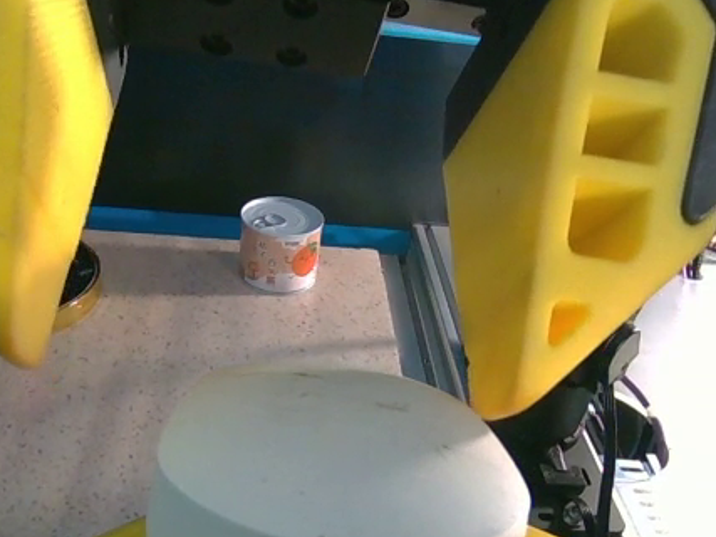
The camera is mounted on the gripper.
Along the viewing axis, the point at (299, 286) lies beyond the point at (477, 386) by fifty centimetres.
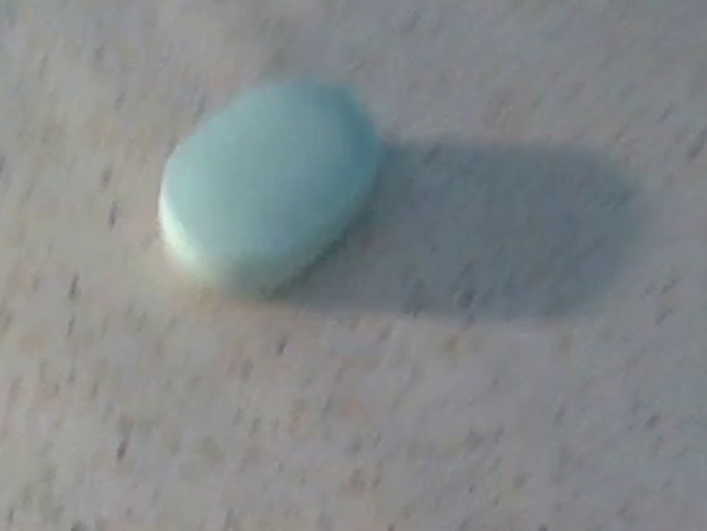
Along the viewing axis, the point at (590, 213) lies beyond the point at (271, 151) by four centimetres.
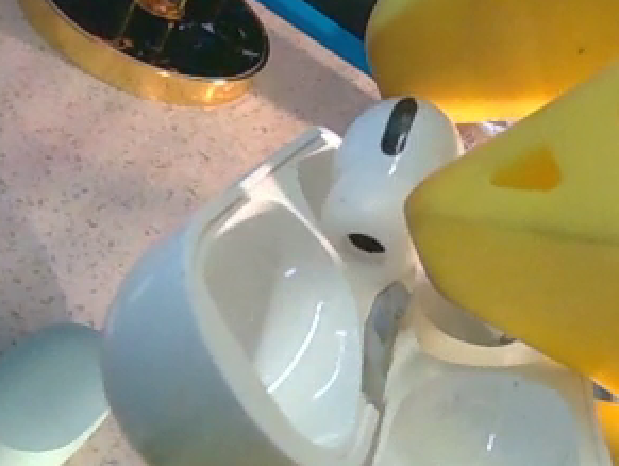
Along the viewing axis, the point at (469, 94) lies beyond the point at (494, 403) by three centimetres.
